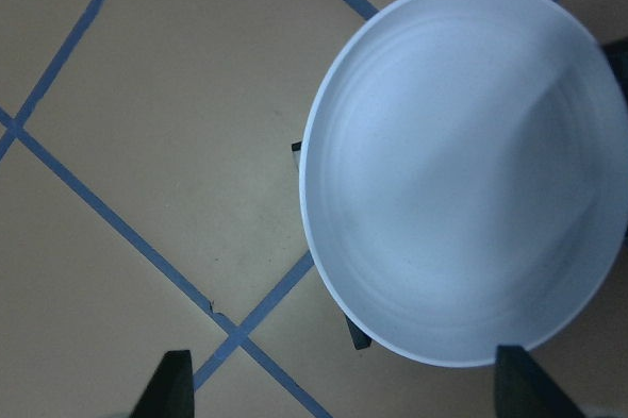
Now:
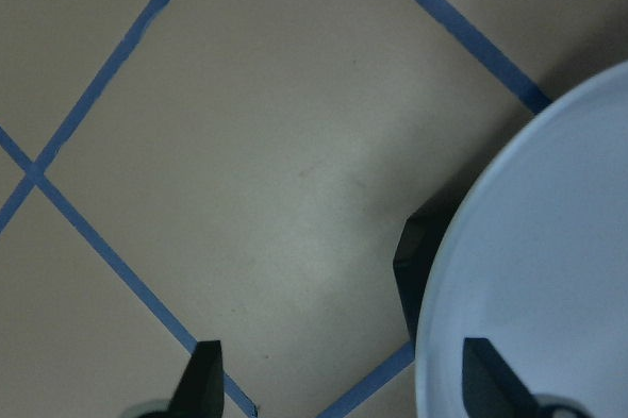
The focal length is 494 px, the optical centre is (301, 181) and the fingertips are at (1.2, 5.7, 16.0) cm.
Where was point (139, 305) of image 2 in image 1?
[110, 230]
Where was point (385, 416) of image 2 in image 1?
[311, 296]
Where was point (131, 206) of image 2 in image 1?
[99, 149]
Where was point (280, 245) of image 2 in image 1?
[221, 168]
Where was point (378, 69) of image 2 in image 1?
[286, 22]
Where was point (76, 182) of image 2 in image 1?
[51, 132]
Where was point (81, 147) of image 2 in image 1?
[54, 102]
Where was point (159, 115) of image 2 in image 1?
[118, 72]
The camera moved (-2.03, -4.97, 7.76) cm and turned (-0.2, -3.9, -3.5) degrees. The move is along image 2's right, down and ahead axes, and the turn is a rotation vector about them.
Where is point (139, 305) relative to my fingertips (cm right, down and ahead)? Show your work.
In image 1: (110, 230)
Lens distortion: small
With the camera's turn undone = (110, 230) rotated by (0.2, 3.9, 3.5) degrees = (145, 217)
Parallax in y = 217 - 305 = -88 px
Pixels from centre = 217 - 181 = 36 px
Depth = (focal length · move down - pixels from centre · move ahead) / parallax = (494 · (-4.97) - 36 · 7.76) / (-88) = (-2455.18 - 279.36) / (-88) = -2734.54 / (-88) = 31.1 cm
Right of the camera = (x - centre x) · depth / focal length = (139 - 301) · 31.1 / 494 = -10.2 cm
Down from the camera = (y - centre y) · depth / focal length = (305 - 181) · 31.1 / 494 = 7.8 cm
From the fingertips = (right, down, depth) - fingertips = (-10.2, 7.8, 31.1) - (1.2, 5.7, 16.0) = (-11.4, 2.1, 15.1) cm
Would closing now pinch that exact spot? no
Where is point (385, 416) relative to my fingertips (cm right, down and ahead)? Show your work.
In image 1: (311, 296)
Lens distortion: small
With the camera's turn undone = (311, 296) rotated by (0.2, 3.9, 3.5) degrees = (338, 296)
Parallax in y = 296 - 416 = -120 px
Pixels from centre = 296 - 181 = 115 px
Depth = (focal length · move down - pixels from centre · move ahead) / parallax = (494 · (-4.97) - 115 · 7.76) / (-120) = (-2455.18 - 892.4) / (-120) = -3347.58 / (-120) = 27.9 cm
Right of the camera = (x - centre x) · depth / focal length = (385 - 301) · 27.9 / 494 = 4.7 cm
Down from the camera = (y - centre y) · depth / focal length = (416 - 181) · 27.9 / 494 = 13.3 cm
From the fingertips = (right, down, depth) - fingertips = (4.7, 13.3, 27.9) - (1.2, 5.7, 16.0) = (3.5, 7.6, 11.9) cm
Would closing now pinch that exact spot? no
